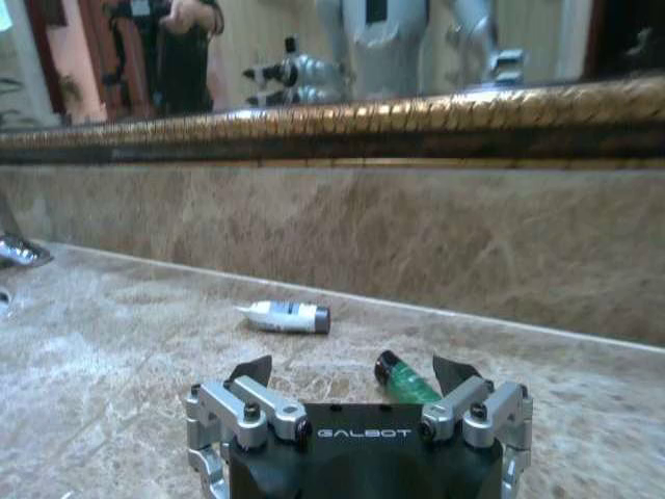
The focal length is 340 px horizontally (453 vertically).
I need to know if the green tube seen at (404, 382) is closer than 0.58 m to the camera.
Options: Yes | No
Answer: Yes
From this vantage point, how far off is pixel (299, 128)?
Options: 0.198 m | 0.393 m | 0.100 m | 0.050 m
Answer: 0.393 m
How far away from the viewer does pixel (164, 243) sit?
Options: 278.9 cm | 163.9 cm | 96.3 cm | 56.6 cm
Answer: 56.6 cm
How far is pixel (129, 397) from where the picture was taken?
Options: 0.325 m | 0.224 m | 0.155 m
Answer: 0.325 m
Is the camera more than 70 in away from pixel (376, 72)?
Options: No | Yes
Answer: No
